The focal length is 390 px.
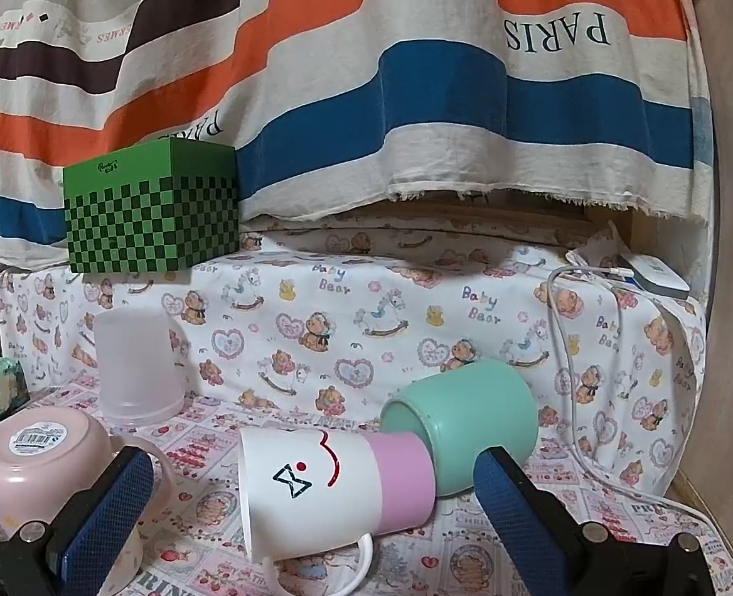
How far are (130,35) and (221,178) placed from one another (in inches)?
9.51

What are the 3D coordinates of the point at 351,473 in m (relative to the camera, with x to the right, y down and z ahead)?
(-0.006, 0.090, 0.184)

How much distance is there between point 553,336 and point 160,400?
37.7cm

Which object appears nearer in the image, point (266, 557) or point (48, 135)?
point (266, 557)

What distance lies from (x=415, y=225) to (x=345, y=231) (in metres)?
0.080

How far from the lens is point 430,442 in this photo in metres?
0.222

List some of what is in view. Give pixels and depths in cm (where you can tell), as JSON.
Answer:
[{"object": "white cable", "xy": [566, 354]}, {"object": "mint green cup", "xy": [464, 422], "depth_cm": 23.1}, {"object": "clear plastic cup", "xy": [139, 370]}, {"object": "pink cup", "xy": [44, 466], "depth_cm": 11.5}]

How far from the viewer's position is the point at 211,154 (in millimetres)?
380

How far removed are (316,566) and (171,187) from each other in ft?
1.095

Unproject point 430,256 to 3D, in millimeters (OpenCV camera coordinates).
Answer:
(71, -46, 420)

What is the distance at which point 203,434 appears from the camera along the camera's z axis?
0.316 meters

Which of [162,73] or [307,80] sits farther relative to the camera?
[162,73]

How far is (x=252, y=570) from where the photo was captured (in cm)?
17.5

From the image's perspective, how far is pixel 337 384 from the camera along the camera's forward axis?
36.0cm

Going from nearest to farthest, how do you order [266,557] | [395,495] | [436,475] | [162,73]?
1. [266,557]
2. [395,495]
3. [436,475]
4. [162,73]

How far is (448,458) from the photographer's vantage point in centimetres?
21.9

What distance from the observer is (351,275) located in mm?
336

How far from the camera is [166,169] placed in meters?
0.314
